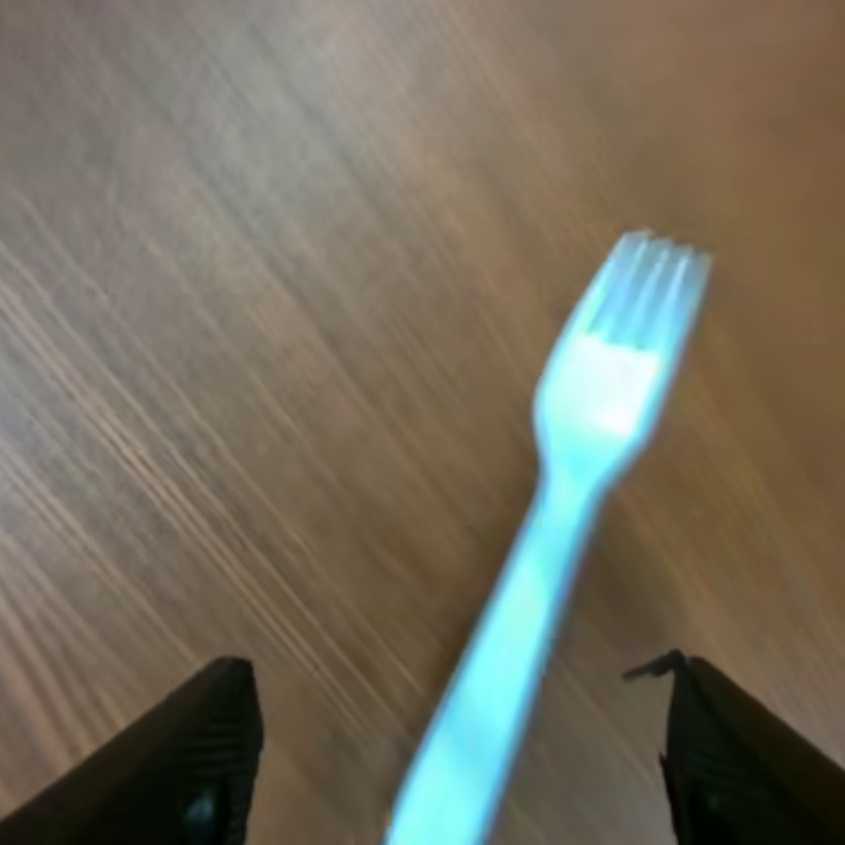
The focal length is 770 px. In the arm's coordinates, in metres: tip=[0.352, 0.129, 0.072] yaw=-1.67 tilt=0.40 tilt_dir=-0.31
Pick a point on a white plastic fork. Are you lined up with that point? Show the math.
White plastic fork: at (616, 355)
Where the gripper would land: (433, 541)
Gap right in the picture ~ 0.043 m
Gap up in the picture ~ 0.044 m
Picture right, in the arm's axes = (cos(yaw), sin(yaw)) = (cos(-1.67), sin(-1.67)) = (-0.099, -0.995)
Picture up, in the arm's axes = (-sin(yaw), cos(yaw)) = (0.995, -0.099)
Move = gap right * picture right + gap up * picture up = 0.043 * (-0.099, -0.995) + 0.044 * (0.995, -0.099) = (0.040, -0.047) m
New position = tip + move = (0.352, 0.129) + (0.040, -0.047) = (0.392, 0.082) m
Length of the move = sqrt(0.040**2 + (-0.047)**2) = 0.062 m
Lined up (within 0.02 m)? 0.062 >= 0.02, so no
